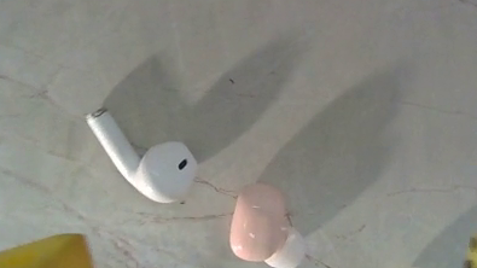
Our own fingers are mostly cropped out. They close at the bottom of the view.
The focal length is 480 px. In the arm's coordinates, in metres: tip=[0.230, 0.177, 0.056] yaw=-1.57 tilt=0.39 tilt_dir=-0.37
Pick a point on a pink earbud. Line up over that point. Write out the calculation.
Pink earbud: pixel (259, 221)
Spot straight below the gripper: (255, 187)
Error right in the picture ≈ 0.000 m
Error up in the picture ≈ -0.008 m
Picture right, in the arm's axes = (cos(yaw), sin(yaw)) = (cos(-1.57), sin(-1.57)) = (0.001, -1.000)
Picture up, in the arm's axes = (-sin(yaw), cos(yaw)) = (1.000, 0.001)
Move = error right × picture right + error up × picture up = 0.000 × (0.001, -1.000) + (-0.008) × (1.000, 0.001) = (-0.008, 0.000) m
Goal = tip + move = (0.230, 0.177) + (-0.008, 0.000) = (0.222, 0.177) m
Distance to move = √((-0.008)² + 0.000²) = 0.008 m
Lined up already (within 0.02 m)? 0.008 < 0.02, so yes
